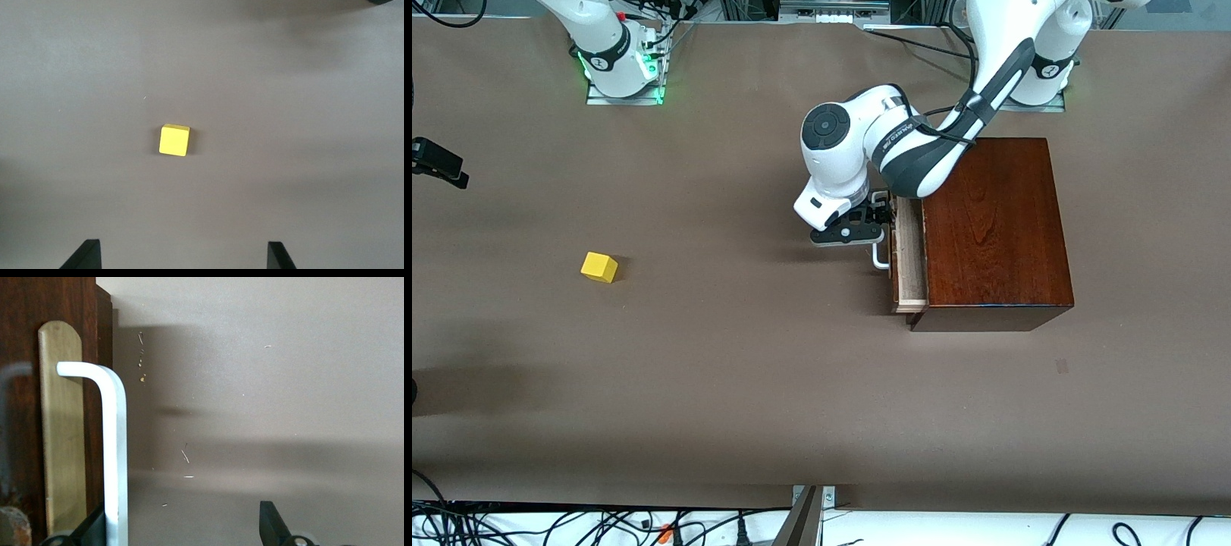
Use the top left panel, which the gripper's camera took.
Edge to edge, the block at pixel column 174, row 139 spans 5.3 cm.
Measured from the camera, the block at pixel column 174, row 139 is 52.6 cm away.
